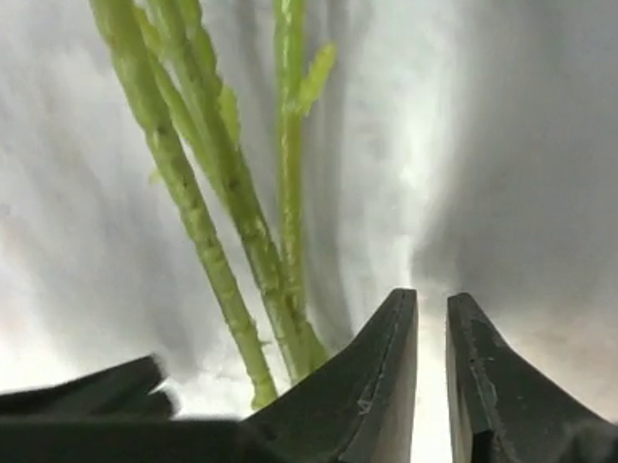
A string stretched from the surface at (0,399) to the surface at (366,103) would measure 14 centimetres.
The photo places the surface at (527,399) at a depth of 8 centimetres.
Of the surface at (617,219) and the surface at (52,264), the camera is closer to the surface at (617,219).
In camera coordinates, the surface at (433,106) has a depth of 13 centimetres.
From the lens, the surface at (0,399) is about 22 centimetres away.
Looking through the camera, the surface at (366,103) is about 14 centimetres away.
